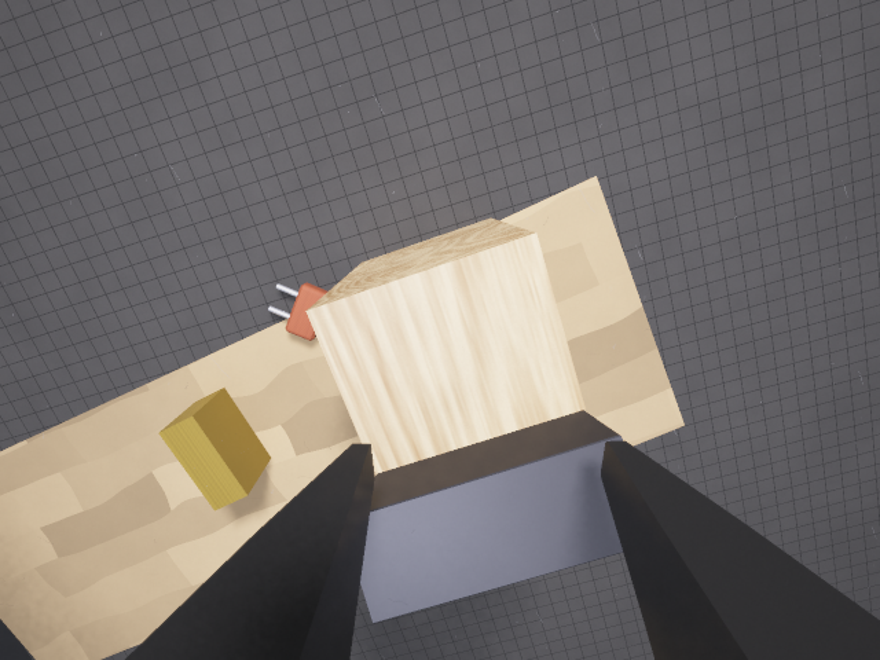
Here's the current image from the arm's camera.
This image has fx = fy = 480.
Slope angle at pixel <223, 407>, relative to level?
approx. 90 degrees
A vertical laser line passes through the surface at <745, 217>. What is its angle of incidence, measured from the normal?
approx. 0 degrees
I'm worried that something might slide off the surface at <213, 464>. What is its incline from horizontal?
approx. 1 degree
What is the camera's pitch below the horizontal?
approx. 75 degrees
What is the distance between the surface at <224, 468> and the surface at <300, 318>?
approx. 0.123 m
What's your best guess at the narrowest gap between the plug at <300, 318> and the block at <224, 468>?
approx. 0.077 m
